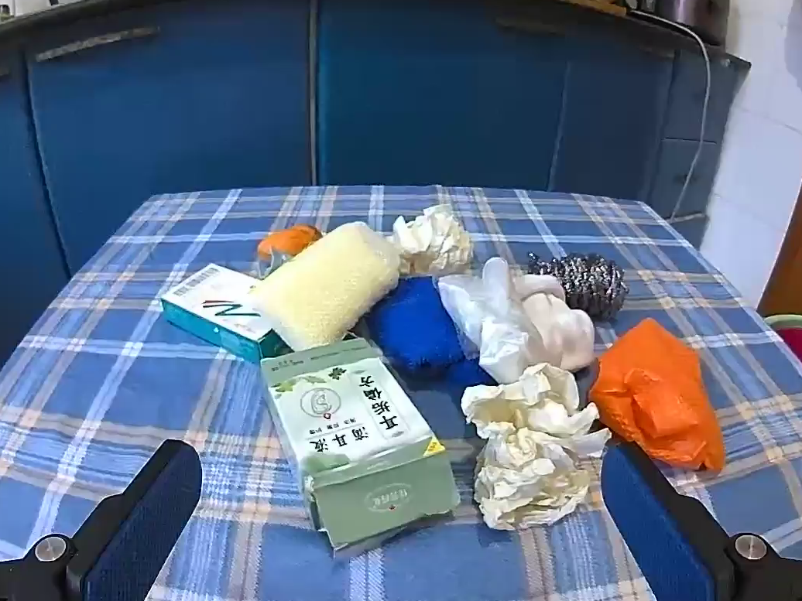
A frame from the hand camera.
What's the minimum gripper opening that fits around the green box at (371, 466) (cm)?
5.8 cm.

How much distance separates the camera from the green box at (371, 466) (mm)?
177 mm.

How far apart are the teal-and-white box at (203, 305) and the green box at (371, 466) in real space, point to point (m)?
0.158 m.

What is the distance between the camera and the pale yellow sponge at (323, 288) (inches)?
10.2 in.

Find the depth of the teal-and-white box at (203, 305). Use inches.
10.7 in.

